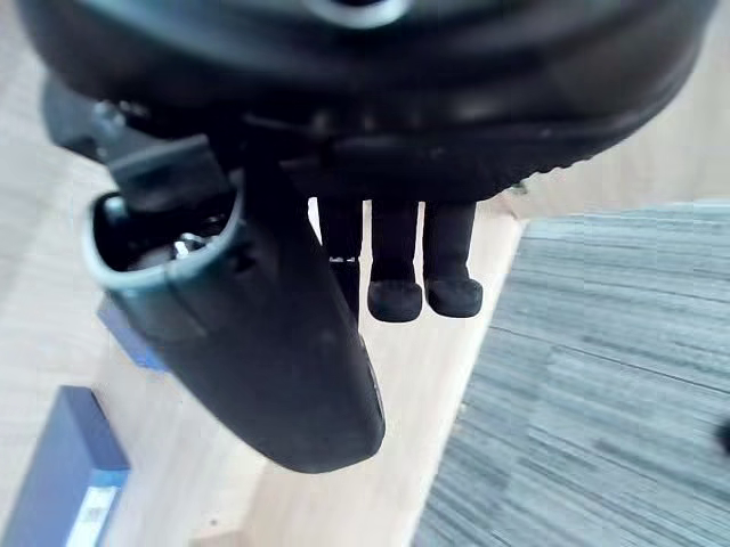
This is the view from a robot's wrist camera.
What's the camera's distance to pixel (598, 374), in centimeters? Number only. 53.5
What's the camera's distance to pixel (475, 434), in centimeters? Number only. 61.5
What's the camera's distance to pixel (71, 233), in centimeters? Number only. 48.0
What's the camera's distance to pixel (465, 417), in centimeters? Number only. 63.5
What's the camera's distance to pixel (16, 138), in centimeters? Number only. 42.1
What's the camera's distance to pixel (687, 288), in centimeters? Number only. 50.1
